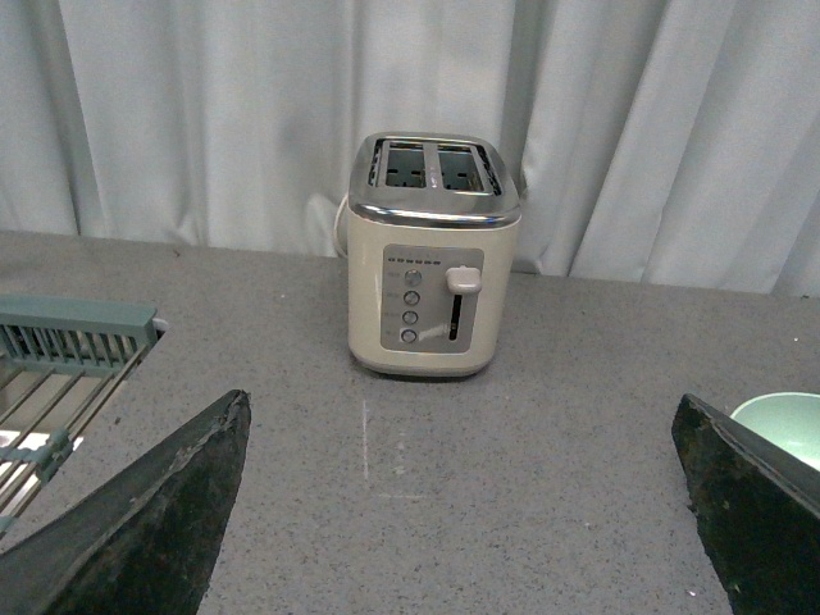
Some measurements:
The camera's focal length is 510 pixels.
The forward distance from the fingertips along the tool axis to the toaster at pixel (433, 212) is 0.317 metres.
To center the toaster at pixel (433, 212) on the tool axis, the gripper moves 0.009 metres right and 0.066 metres down.
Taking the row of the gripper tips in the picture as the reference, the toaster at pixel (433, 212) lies above it.
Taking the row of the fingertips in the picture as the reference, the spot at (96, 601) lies below it.
